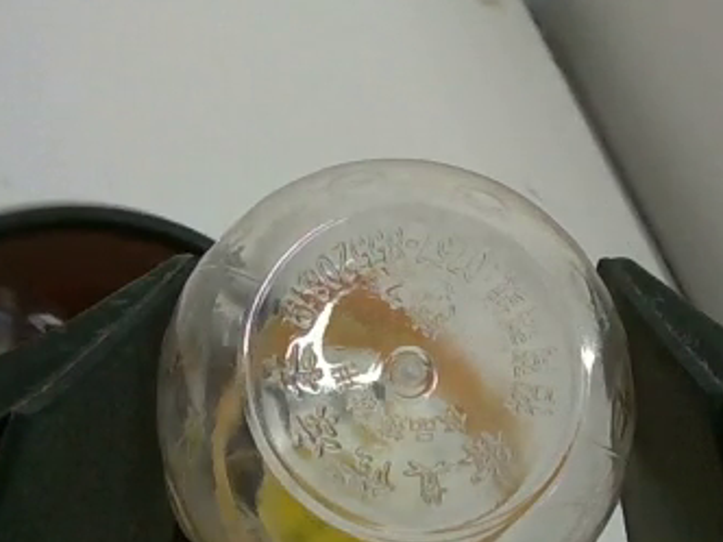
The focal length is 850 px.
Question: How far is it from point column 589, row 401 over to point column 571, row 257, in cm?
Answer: 2.1 centimeters

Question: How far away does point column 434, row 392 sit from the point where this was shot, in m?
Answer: 0.109 meters

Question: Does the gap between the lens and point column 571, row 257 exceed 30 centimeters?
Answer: No

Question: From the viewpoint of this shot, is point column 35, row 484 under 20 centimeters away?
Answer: Yes

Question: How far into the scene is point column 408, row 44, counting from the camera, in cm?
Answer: 80.6 centimeters

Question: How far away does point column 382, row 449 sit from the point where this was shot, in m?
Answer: 0.106 meters

